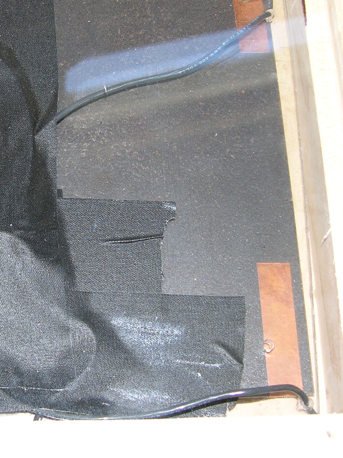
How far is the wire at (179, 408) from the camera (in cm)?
35.7
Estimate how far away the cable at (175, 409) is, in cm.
35.7
